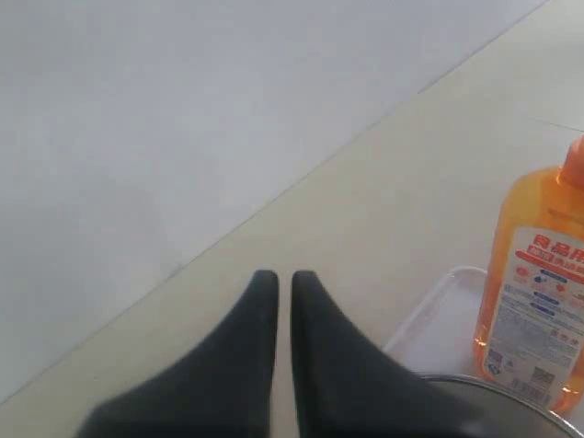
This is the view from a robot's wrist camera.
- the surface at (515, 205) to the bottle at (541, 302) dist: 0.07 m
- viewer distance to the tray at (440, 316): 0.49 m
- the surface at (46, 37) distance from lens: 0.37 m
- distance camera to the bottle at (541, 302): 0.31 m
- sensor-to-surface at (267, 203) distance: 0.66 m
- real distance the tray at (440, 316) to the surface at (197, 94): 0.36 m
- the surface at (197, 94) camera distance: 0.50 m
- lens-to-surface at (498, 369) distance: 0.38 m
